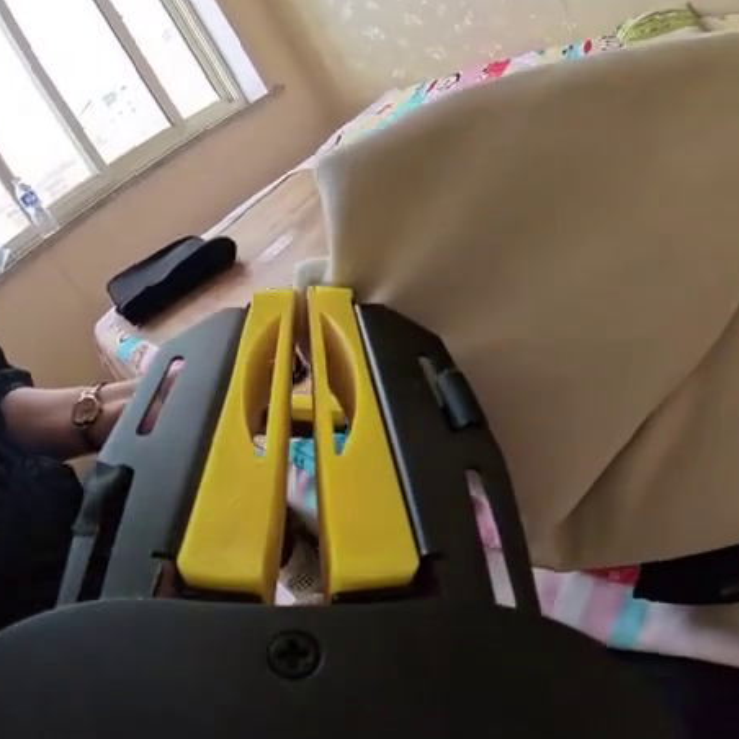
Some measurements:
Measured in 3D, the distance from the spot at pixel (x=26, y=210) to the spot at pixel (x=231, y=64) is 1.49 m.
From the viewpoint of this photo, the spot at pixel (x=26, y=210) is 1.60 m away.
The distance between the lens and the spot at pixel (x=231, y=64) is 2.23 m.
